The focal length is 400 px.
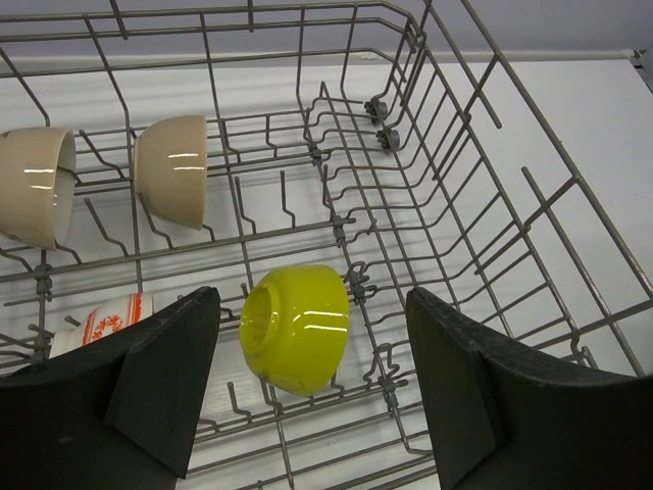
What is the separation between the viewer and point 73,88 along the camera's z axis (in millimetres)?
517

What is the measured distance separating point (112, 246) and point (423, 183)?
0.38 meters

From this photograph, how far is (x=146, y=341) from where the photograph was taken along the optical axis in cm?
9.2

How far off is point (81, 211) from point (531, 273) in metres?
0.54

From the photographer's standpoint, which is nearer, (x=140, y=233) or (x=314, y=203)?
(x=140, y=233)

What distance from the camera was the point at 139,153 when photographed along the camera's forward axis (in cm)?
35.6

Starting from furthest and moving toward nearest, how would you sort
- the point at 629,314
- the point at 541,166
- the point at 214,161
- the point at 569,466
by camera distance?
the point at 541,166
the point at 214,161
the point at 629,314
the point at 569,466

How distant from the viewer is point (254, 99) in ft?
1.78

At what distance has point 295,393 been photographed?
0.32 m

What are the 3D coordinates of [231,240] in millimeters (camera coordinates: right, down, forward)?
(-107, -11, 435)

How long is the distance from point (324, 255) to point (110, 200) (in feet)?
0.82

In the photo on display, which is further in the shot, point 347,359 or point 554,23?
point 554,23

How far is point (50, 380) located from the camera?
64 mm

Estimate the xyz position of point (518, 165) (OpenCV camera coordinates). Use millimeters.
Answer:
(273, -122, 571)

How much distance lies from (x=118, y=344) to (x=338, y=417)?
13.15 inches

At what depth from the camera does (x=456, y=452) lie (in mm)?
95

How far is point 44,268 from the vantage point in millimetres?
386
